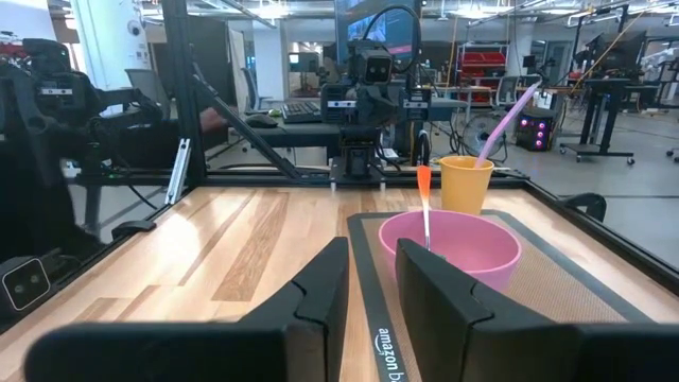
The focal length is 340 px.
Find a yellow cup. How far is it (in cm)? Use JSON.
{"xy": [465, 179], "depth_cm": 52.2}
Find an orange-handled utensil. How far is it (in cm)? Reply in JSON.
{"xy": [422, 169], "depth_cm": 47.4}
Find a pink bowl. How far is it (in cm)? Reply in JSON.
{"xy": [480, 247], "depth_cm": 41.7}
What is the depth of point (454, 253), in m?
0.44
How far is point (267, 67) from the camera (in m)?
4.75
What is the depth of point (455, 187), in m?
0.54
